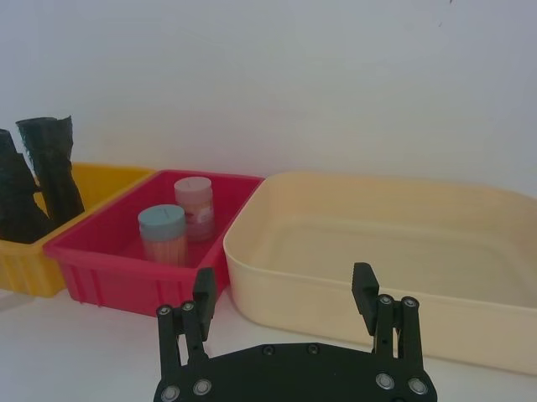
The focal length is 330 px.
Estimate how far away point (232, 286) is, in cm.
32.1
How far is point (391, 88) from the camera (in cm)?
45.7
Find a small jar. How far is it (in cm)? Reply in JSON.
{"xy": [163, 222], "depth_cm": 34.8}
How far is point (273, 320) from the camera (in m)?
0.31
